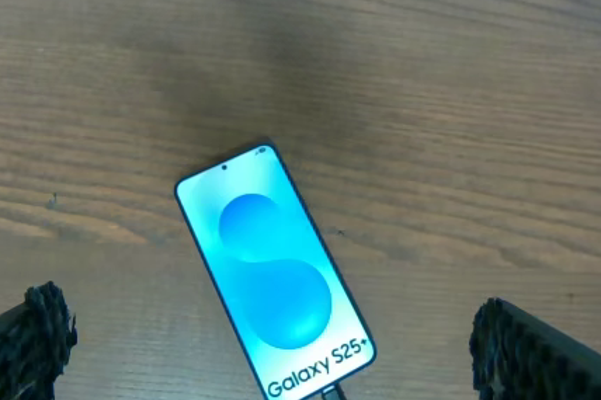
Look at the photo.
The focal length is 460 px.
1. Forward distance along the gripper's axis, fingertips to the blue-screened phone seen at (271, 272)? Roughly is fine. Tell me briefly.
16 centimeters or so.
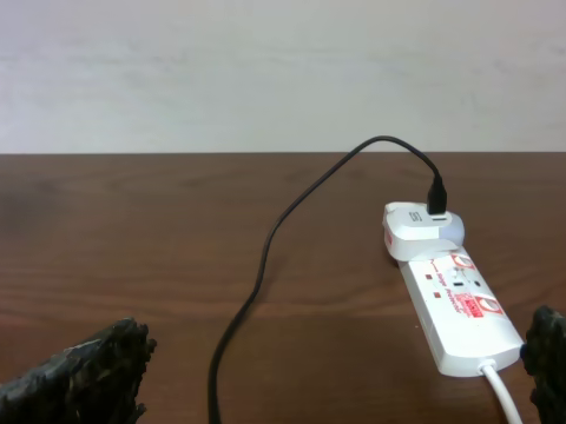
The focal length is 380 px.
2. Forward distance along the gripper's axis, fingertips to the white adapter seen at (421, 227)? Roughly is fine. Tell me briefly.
23 centimeters or so.
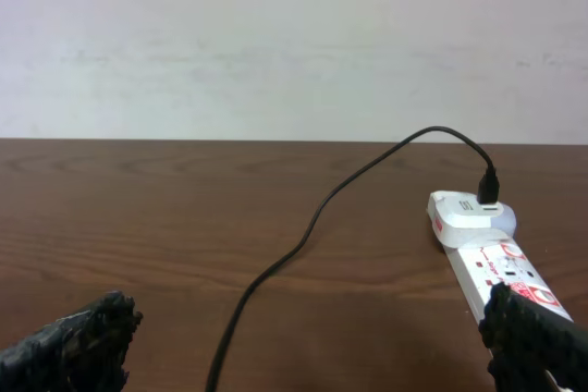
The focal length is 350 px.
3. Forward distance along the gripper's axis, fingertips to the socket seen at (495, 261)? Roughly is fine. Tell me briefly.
19 centimeters or so.
